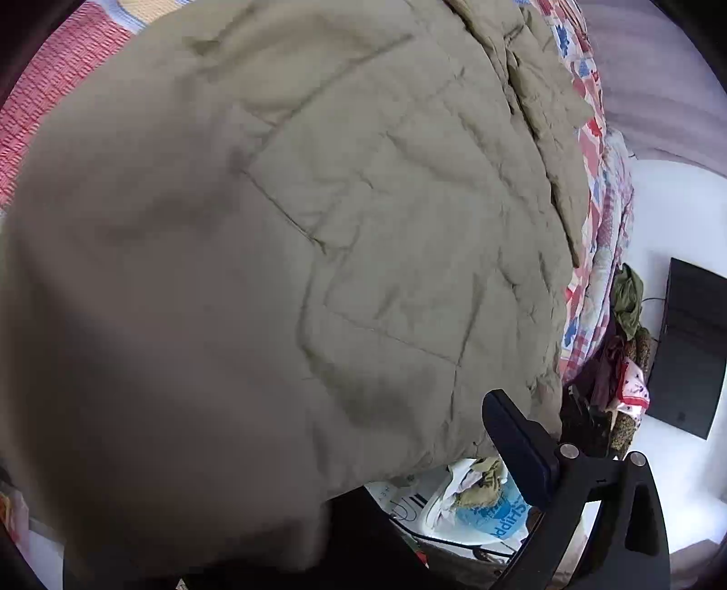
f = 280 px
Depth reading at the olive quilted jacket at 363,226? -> 10.1 centimeters
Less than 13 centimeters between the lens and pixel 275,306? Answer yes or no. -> yes
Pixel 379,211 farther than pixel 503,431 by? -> 2.1 centimeters
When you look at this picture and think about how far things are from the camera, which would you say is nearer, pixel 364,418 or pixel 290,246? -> pixel 290,246
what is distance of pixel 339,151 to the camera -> 9.0 centimeters
